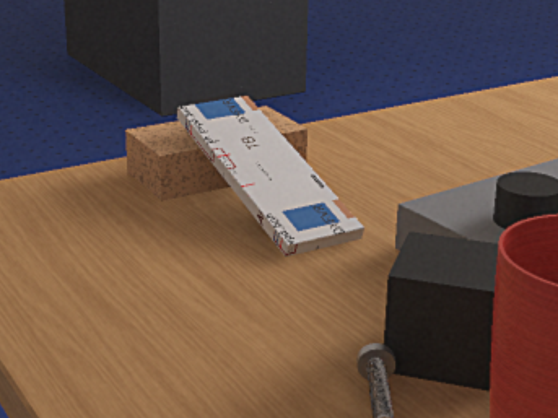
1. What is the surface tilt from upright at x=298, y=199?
74°.
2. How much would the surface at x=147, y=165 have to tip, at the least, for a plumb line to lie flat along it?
0°.
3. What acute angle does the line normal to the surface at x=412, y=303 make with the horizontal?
0°.
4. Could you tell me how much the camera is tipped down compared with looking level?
23°.
